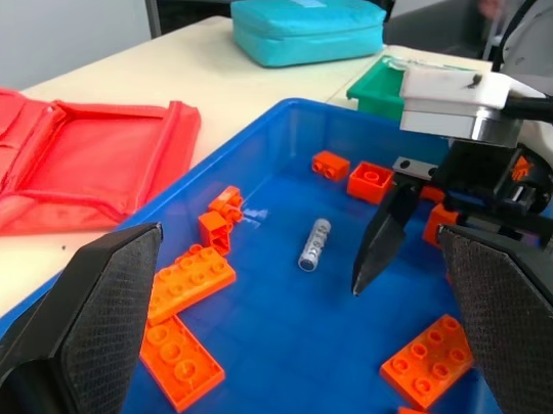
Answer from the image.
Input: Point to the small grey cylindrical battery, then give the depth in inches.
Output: (314, 244), 11.5 inches
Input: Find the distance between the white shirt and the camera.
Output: Can't see any white shirt.
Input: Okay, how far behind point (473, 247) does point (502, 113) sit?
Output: Roughly 3.2 inches.
